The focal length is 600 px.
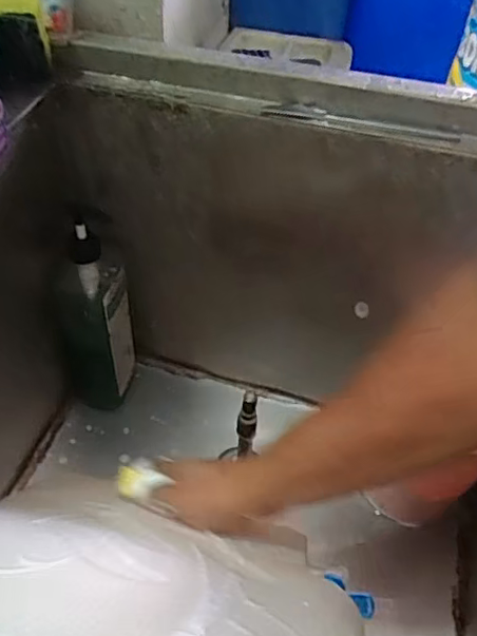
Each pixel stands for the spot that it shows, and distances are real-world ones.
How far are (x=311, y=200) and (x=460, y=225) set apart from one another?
0.145 m

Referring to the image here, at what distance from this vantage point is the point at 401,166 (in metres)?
0.552

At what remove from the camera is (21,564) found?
34.4 cm

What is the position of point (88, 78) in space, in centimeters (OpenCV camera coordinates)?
(-15.0, -23.6, 60.3)

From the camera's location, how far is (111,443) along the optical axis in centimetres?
77.0

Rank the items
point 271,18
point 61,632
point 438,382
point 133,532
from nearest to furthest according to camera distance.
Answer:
point 61,632, point 438,382, point 133,532, point 271,18

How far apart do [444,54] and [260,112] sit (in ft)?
1.588

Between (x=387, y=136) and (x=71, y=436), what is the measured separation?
0.515 m

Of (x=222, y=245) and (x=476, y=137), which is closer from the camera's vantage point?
(x=476, y=137)

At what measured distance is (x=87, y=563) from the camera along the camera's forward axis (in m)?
0.366

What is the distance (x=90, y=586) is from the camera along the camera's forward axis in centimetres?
34.0

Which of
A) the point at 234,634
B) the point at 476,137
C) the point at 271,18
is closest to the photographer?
the point at 234,634

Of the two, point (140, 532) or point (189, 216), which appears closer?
point (140, 532)

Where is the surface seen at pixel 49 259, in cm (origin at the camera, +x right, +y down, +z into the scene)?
(-21.4, -6.5, 67.3)

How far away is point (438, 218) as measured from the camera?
57.4 cm

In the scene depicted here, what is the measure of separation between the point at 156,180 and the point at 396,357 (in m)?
0.377

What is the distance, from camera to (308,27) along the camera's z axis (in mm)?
874

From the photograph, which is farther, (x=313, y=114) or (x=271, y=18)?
(x=271, y=18)

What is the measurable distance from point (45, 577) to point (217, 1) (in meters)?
0.724

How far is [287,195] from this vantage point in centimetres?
64.1

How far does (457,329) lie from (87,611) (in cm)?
26.3

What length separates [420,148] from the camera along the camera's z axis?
53.8cm

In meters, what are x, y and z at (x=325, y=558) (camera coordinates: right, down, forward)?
(0.100, 0.279, 0.694)
